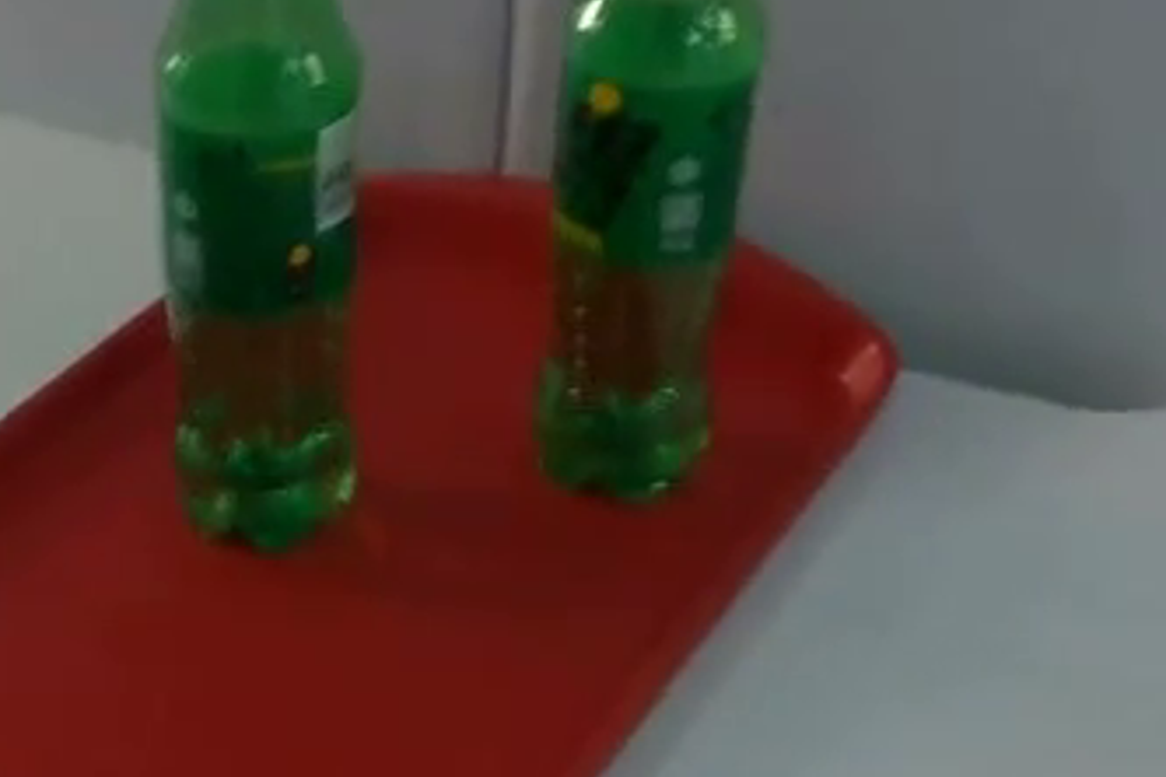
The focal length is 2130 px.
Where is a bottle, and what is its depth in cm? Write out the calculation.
Position in the image: (260, 71)
Endpoints: (162, 166), (351, 166)
Size in pixels = 351 - 162 = 189 px
True size ≈ 5.6 cm
Distance = focal length × true size / size in pixels = 2130 × 5.6 / 189 = 63.1 cm
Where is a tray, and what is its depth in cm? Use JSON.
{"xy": [344, 733], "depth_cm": 64.3}
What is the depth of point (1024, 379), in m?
0.805
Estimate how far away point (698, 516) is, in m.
0.723
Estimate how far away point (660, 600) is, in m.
0.689
